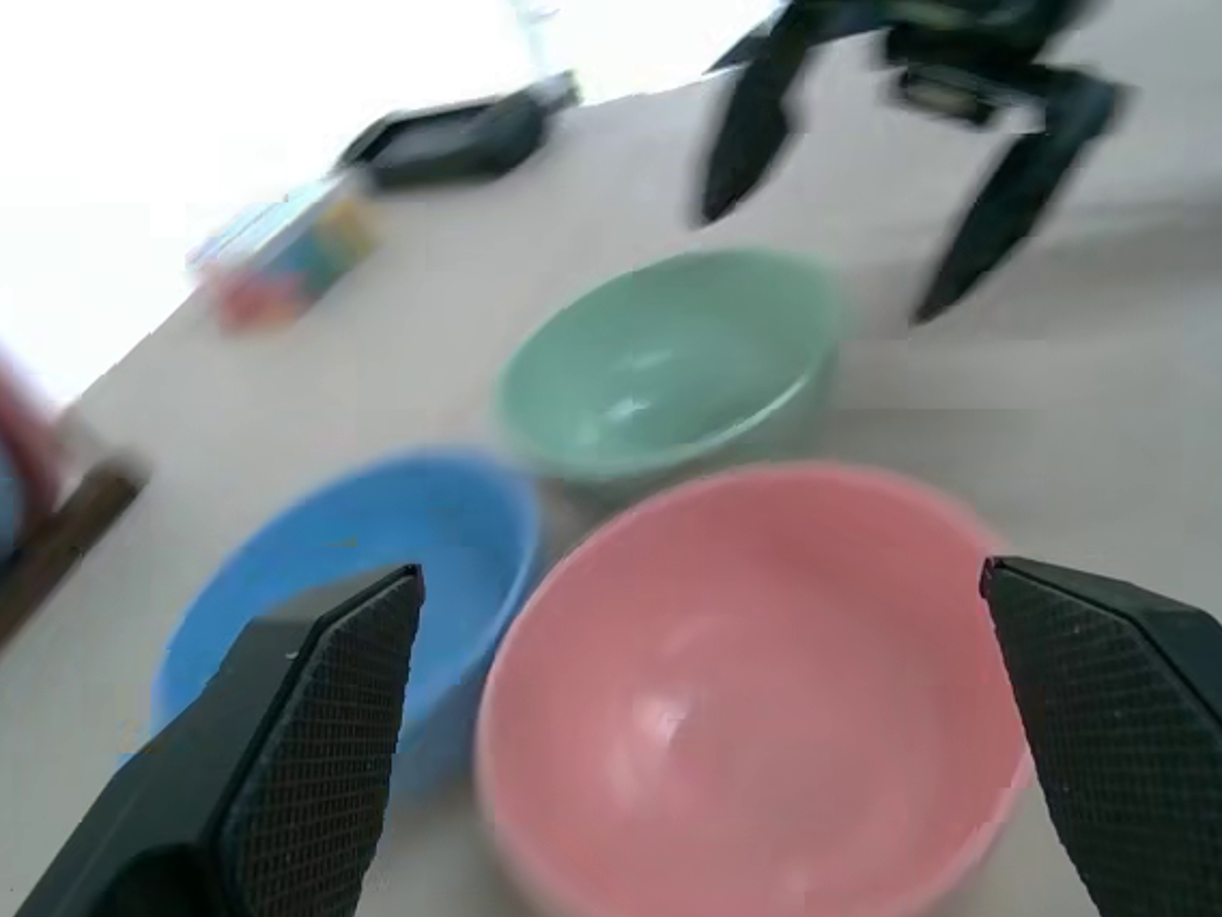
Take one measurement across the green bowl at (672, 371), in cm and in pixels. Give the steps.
True span ≈ 13.2 cm
Opposite edges: (497, 416), (843, 328)
Span in the image = √((843 - 497)² + (416 - 328)²) = 357 px
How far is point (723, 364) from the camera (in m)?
0.36
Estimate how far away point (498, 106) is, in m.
0.67
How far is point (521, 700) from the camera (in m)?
0.23
